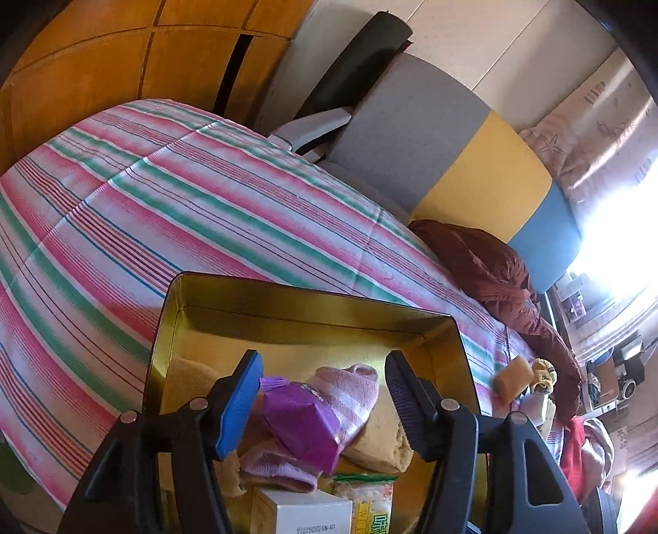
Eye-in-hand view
depth at the gold tin tray @ x=288, y=312: 0.22 m
depth at the pink striped sock @ x=354, y=390: 0.17 m
depth at the purple foil packet @ x=302, y=427: 0.12 m
depth at the point at x=300, y=366: 0.21 m
depth at the point at x=280, y=446: 0.14 m
depth at the point at x=244, y=169: 0.31 m
camera distance the point at x=413, y=284 minus the point at x=456, y=419: 0.27 m
